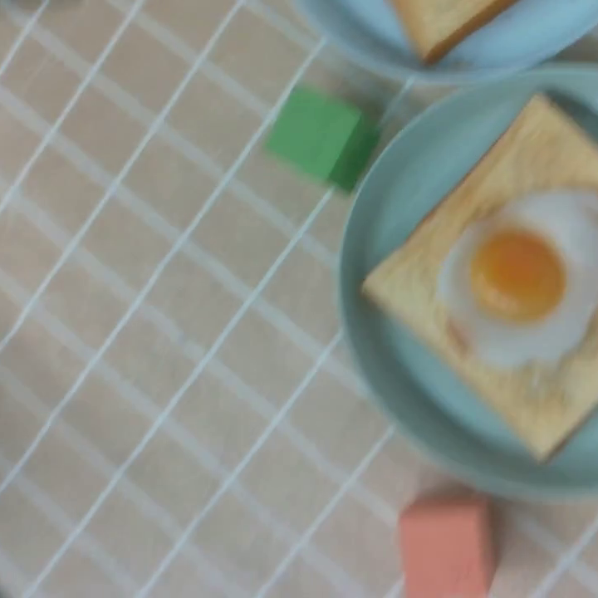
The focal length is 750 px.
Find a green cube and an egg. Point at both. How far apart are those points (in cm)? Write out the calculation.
Green cube: pixel (325, 135), depth ~ 33.2 cm
Egg: pixel (528, 272), depth ~ 32.0 cm
Gap across the image ~ 10.6 cm
Depth gap = 33.2 - 32.0 = 1.2 cm
Total distance = sqrt(gap across the image**2 + depth gap**2) = sqrt(10.6**2 + 1.2**2) = 10.7 cm
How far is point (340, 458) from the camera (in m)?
0.360
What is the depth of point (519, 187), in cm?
32.5
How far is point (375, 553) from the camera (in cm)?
35.4
